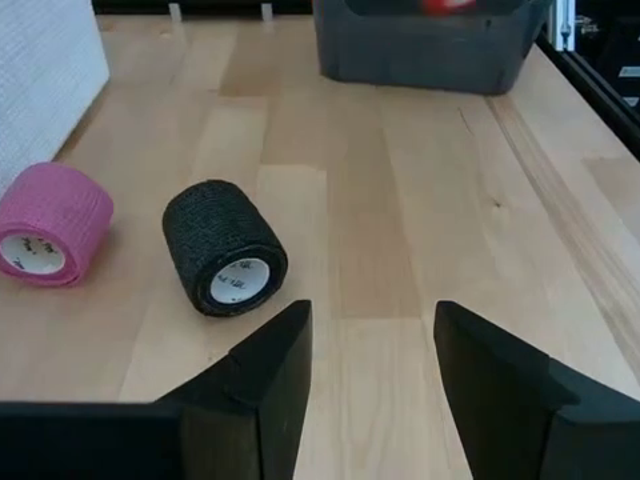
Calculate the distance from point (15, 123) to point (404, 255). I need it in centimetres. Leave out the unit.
27.0
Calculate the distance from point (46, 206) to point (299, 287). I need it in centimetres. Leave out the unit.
14.0
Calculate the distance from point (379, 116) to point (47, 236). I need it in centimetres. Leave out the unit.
27.1
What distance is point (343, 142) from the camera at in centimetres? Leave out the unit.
35.4
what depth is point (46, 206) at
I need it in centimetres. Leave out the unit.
22.7
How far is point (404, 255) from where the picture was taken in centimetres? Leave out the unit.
26.5
